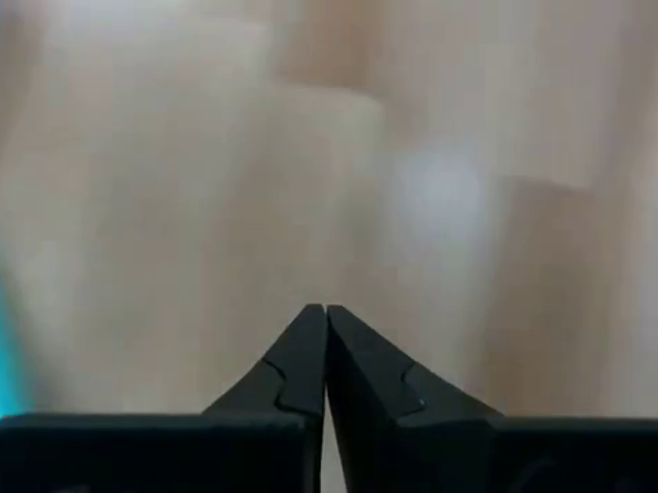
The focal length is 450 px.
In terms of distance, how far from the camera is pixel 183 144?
15.1 centimetres

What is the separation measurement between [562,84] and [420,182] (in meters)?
0.06

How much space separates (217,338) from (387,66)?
10.7cm

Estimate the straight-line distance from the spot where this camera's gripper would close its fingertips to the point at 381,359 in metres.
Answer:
0.03

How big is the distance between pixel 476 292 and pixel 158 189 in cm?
10.9

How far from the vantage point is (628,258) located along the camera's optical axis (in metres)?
0.14

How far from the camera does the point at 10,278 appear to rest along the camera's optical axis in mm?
146

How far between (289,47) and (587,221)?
0.365 feet

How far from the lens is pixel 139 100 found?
6.04 inches

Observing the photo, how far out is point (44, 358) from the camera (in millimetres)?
142

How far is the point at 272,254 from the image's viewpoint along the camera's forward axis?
5.67 inches

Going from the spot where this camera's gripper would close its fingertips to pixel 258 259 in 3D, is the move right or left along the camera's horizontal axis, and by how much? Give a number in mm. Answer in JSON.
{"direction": "left", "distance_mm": 24}

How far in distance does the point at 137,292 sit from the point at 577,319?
0.14 meters

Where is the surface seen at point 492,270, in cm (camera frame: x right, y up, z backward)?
(5.0, -0.7, -14.0)

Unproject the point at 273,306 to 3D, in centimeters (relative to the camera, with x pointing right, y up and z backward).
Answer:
(-1.8, -1.9, -14.2)

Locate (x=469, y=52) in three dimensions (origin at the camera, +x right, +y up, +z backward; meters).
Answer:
(0.046, 0.064, -0.151)

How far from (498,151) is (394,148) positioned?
3.2cm

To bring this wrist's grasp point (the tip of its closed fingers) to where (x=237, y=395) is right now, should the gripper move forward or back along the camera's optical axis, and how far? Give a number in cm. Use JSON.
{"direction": "back", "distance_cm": 4.8}

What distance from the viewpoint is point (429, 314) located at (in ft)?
0.46

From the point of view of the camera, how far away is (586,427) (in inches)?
1.47

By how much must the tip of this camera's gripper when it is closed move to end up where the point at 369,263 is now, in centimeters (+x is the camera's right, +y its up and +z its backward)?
(1.2, 1.5, -3.2)

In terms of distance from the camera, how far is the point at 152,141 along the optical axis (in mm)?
151
